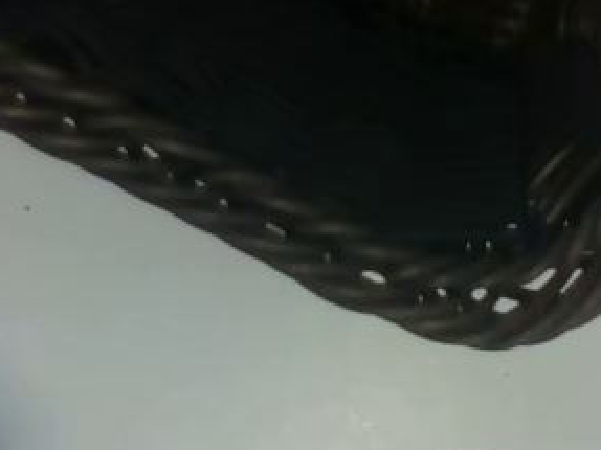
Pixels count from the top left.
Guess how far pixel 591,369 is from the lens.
28.1 cm.
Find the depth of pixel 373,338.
29.1 cm.
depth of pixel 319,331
29.4 cm.
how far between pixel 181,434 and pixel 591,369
11.5 cm.
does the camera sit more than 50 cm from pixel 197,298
No.
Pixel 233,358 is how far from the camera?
30.0 cm.
